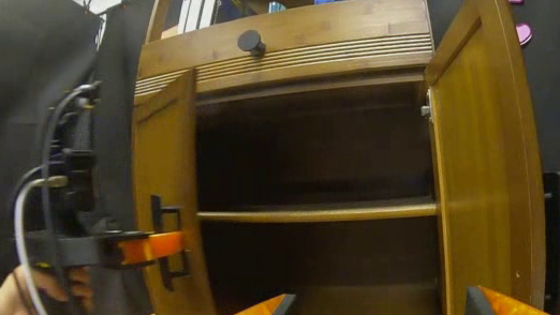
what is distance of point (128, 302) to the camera approximately 45.6 in
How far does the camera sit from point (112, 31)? approximately 56.2 in
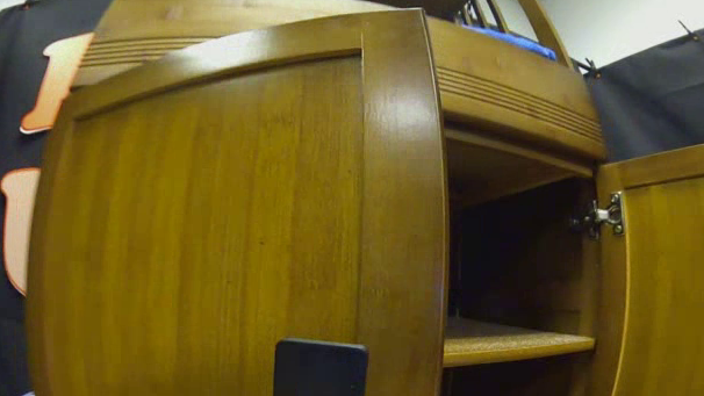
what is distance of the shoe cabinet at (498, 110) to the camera approximately 13.4 in
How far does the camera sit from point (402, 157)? approximately 6.7 in
